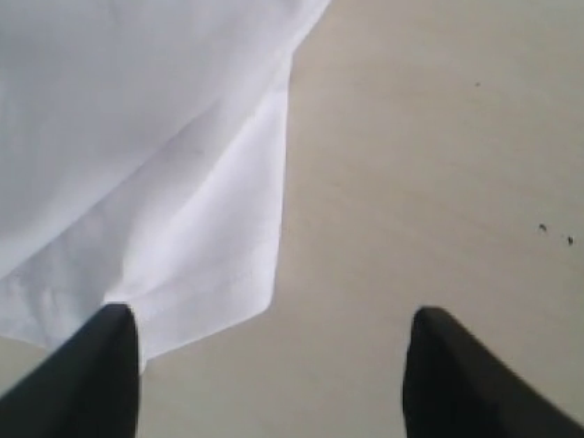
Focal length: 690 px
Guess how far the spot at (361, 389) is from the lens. Around 20.4 cm.
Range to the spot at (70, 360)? It's roughly 9.4 cm from the lens.
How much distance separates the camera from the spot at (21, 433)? 7.7 cm or so.
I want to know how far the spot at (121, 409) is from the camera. That's 10.8 cm.
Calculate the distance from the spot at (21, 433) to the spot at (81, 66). It's about 15.7 cm.
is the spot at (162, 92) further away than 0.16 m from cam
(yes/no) yes
